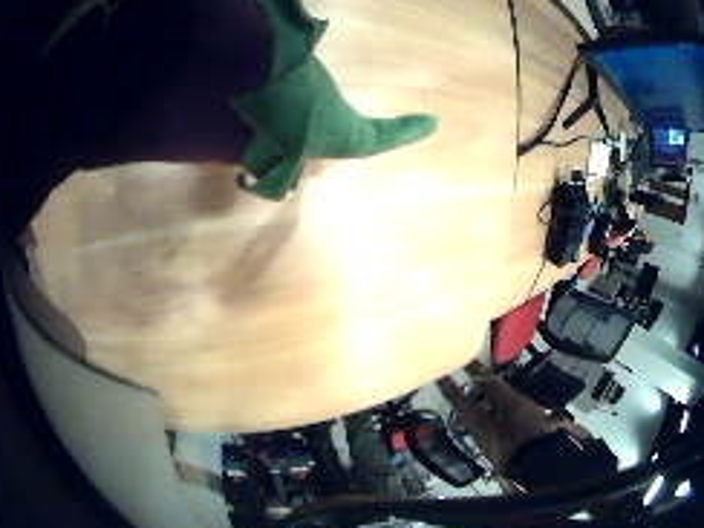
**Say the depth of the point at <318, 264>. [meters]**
I'd estimate 0.198 m.

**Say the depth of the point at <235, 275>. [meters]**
I'd estimate 0.184 m.

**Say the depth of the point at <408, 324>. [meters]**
I'd estimate 0.262 m.

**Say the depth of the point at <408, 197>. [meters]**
I'd estimate 0.189 m.

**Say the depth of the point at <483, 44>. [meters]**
I'd estimate 0.125 m.

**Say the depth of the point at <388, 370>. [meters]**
I'd estimate 0.294 m.

